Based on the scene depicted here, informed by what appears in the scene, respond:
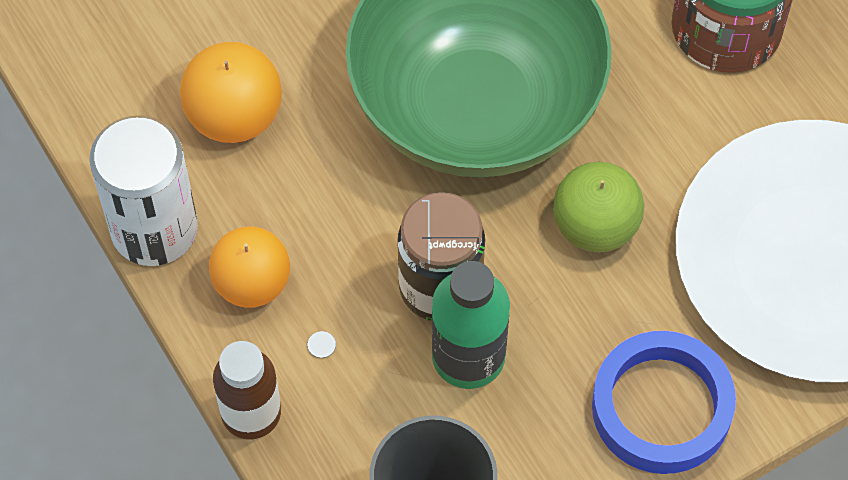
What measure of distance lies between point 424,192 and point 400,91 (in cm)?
8.5

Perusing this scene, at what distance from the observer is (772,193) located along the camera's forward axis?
167.3 centimetres

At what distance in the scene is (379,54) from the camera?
1.70 m

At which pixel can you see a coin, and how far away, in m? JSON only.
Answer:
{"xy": [321, 344], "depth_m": 1.622}

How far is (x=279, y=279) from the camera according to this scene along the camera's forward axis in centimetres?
160.5

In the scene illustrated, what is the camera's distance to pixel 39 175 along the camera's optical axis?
273.3cm

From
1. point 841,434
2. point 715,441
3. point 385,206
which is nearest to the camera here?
point 715,441

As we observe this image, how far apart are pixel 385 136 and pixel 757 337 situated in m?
0.31

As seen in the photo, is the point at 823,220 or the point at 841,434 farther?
the point at 841,434

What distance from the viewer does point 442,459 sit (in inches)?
60.42

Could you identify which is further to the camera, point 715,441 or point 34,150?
point 34,150

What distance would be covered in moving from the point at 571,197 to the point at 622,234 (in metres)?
0.05

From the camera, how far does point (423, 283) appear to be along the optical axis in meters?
1.57

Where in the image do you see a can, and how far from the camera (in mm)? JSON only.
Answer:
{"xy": [144, 190], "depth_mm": 1544}

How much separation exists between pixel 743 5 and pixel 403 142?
27.4 cm

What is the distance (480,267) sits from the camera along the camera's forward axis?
4.946 feet

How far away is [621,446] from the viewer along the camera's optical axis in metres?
1.56

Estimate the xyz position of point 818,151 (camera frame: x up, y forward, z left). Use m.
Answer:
(0.067, 1.678, -0.301)

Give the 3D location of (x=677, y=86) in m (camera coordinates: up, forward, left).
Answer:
(0.120, 1.719, -0.198)
